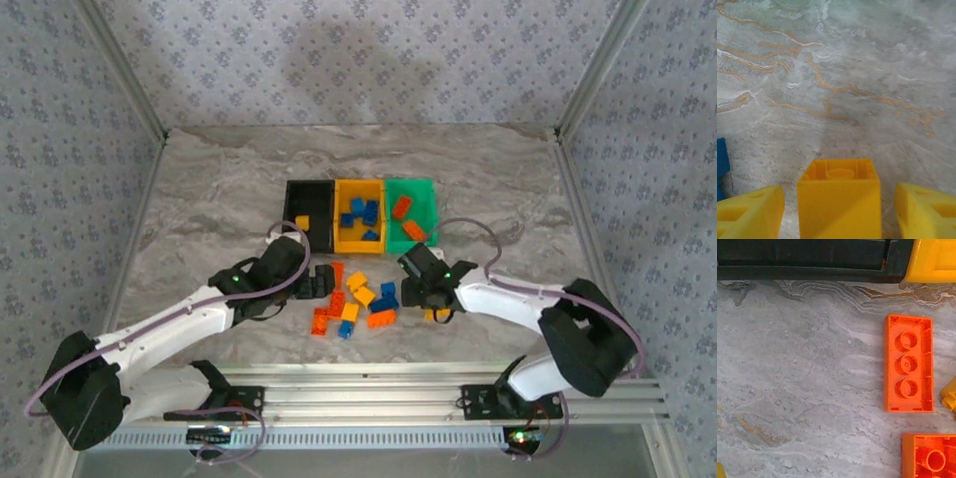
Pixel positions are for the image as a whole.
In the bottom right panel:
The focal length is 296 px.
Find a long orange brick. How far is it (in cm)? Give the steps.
Pixel: (909, 374)
Edges: (909, 315), (909, 412)
Size in pixels = 412 - 315 = 97 px
Actual size ≈ 6.4 cm
Distance from the camera = focal length × actual size / size in pixels = 296 × 6.4 / 97 = 19.5 cm
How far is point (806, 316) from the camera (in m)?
0.192
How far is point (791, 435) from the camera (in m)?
0.180
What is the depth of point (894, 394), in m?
0.193
